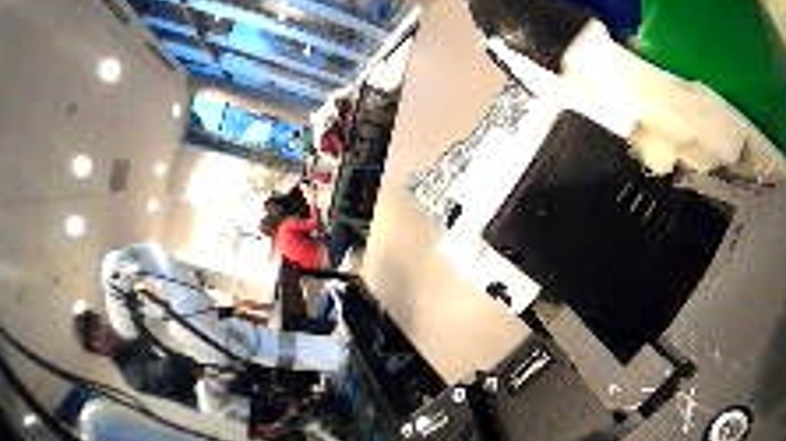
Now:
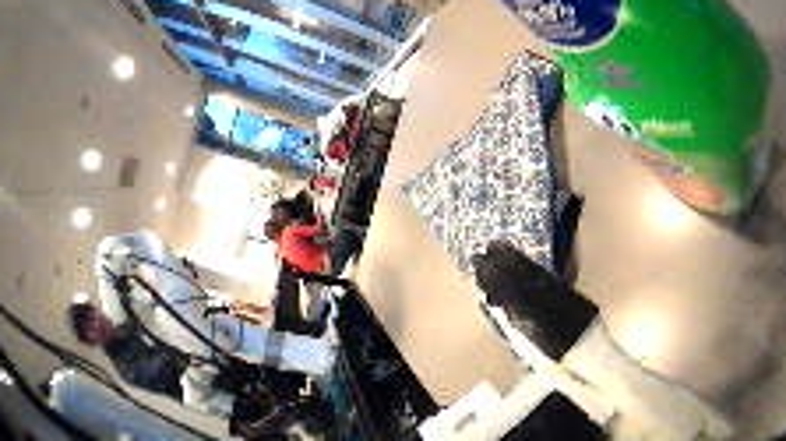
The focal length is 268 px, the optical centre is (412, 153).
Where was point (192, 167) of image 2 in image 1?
[182, 167]
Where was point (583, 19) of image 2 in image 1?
moved
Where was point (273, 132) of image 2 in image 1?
[261, 126]
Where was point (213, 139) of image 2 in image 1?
[201, 136]
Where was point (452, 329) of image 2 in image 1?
[464, 319]
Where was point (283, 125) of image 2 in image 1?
[272, 118]
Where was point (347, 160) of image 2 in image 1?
[340, 153]
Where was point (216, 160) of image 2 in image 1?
[206, 158]
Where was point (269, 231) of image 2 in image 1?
[266, 228]
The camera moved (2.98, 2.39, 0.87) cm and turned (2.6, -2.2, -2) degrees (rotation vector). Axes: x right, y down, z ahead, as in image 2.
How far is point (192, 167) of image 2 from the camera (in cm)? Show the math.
In image 1: (182, 167)
Lens distortion: too large to triangulate
Depth by eye ≈ 484.6 cm
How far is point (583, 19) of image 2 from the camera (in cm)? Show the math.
In image 1: it moved, so can't triangulate
Depth by eye ≈ 6.0 cm
